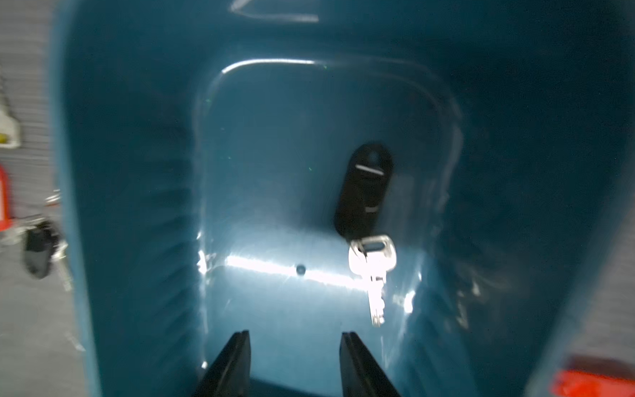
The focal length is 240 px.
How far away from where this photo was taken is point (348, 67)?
11.4 centimetres

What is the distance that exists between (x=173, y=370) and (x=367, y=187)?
15.1 centimetres

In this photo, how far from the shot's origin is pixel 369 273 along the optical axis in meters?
0.139

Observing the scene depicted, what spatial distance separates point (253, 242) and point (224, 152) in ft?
0.170

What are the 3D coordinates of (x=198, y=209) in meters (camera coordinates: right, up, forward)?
(-0.067, -0.006, 0.131)

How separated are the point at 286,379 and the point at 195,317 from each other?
0.248ft

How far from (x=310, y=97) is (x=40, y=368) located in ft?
1.104

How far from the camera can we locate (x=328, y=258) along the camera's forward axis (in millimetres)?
140

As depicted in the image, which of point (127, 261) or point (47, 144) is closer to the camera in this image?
point (127, 261)

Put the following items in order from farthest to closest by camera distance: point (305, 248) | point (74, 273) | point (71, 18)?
1. point (305, 248)
2. point (74, 273)
3. point (71, 18)

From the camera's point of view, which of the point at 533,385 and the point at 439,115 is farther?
the point at 439,115

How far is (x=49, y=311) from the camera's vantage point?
0.615ft

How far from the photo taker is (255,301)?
0.502 ft

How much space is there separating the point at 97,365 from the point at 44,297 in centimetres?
16.6

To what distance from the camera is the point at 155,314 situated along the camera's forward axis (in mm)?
119

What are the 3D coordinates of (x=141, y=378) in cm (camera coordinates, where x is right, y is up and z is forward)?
(-9.1, -8.7, 11.6)

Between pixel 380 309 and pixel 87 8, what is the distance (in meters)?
0.167

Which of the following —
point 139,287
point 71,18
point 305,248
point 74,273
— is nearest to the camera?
point 71,18

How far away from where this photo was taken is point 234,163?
0.128m

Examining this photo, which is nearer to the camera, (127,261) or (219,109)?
(127,261)

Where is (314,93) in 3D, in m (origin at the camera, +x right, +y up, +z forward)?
(-0.002, 0.047, 0.118)

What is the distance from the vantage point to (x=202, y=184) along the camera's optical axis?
12.9 cm

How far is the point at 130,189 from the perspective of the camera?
9.5cm
